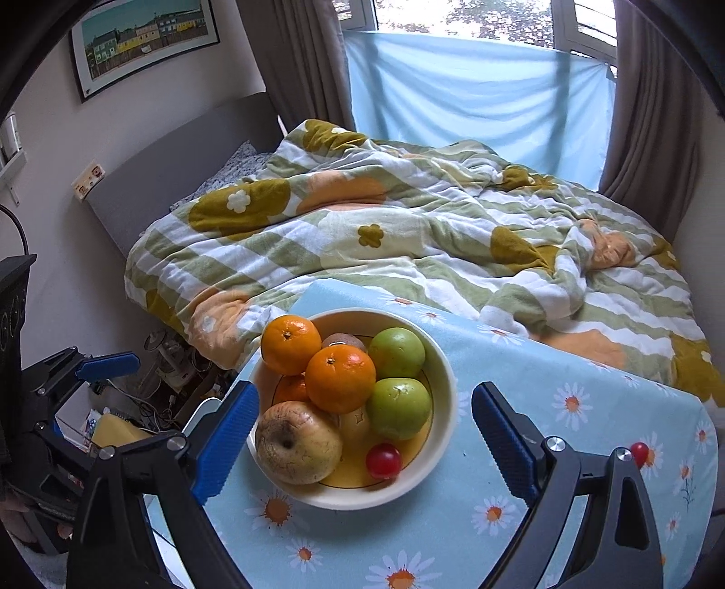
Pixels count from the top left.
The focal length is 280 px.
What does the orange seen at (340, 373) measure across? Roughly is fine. It's about 0.06 m across.
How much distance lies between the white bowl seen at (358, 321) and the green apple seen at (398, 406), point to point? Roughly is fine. About 0.12 m, straight-line.
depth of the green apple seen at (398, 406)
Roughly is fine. Around 0.21 m.
